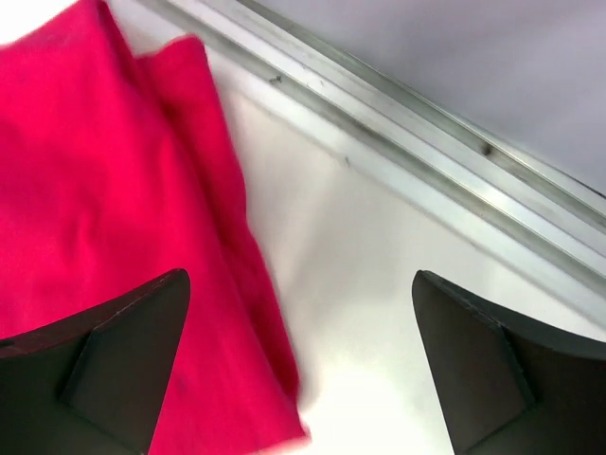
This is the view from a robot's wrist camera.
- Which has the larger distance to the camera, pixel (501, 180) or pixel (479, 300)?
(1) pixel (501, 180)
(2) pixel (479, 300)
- (1) pixel (501, 180)
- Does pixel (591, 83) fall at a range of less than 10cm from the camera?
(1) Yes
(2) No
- (2) No
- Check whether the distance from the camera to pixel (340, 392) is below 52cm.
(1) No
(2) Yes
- (2) Yes
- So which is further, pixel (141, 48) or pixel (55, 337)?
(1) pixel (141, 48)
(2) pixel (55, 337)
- (1) pixel (141, 48)
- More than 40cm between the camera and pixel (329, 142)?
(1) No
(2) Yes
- (1) No
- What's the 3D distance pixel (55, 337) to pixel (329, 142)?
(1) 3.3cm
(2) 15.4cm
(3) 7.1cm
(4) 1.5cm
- (2) 15.4cm
